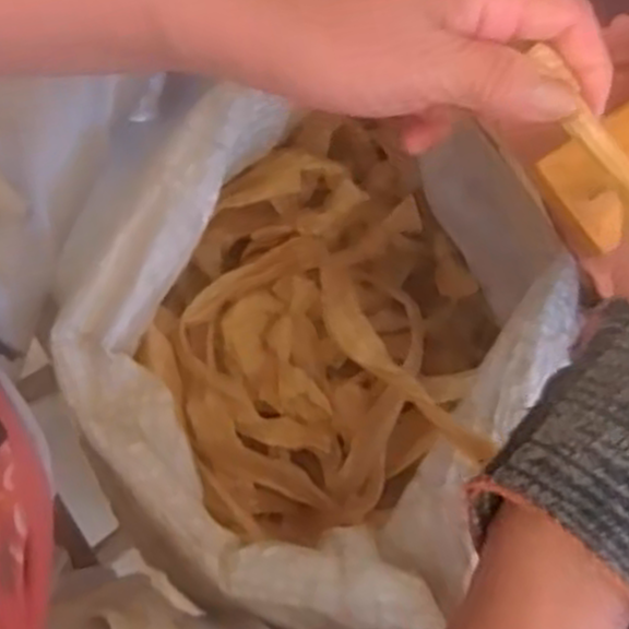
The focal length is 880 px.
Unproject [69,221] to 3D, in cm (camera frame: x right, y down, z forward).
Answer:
(-13.9, -5.3, 48.2)

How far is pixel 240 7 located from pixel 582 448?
0.17 metres

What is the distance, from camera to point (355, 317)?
48.4 cm

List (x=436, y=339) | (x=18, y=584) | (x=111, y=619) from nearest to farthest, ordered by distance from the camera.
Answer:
(x=18, y=584) < (x=111, y=619) < (x=436, y=339)

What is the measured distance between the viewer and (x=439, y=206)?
1.924ft

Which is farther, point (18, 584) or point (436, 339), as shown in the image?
point (436, 339)

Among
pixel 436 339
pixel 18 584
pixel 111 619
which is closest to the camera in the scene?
pixel 18 584

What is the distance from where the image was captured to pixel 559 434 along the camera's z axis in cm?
26.6

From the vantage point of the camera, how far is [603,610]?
0.842 feet

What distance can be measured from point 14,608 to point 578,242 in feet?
0.86

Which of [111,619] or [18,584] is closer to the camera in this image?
[18,584]

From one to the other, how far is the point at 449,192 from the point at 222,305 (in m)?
0.17

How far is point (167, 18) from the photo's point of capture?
0.921 ft

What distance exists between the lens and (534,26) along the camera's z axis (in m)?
0.29

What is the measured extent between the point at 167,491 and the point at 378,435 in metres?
0.18

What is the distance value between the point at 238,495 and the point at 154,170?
220 mm

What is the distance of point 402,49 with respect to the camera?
0.904ft

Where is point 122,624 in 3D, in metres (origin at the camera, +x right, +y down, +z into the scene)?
(-0.084, 0.131, 0.399)

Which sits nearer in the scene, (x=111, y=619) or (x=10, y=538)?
(x=10, y=538)

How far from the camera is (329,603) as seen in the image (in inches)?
16.67

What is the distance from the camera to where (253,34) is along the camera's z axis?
0.916ft

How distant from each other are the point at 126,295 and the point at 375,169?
23.7 centimetres

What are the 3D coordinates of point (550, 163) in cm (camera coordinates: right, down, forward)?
(9.6, -6.3, 36.0)
